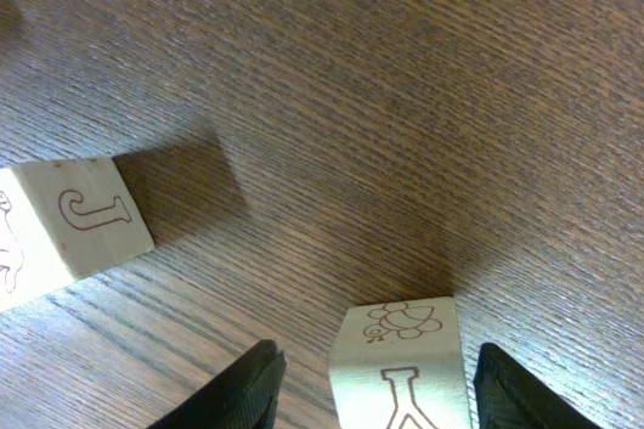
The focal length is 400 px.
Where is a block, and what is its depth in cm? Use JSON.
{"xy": [396, 372], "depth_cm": 8.5}
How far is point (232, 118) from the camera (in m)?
0.112
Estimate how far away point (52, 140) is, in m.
0.120
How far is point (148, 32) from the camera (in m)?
0.110
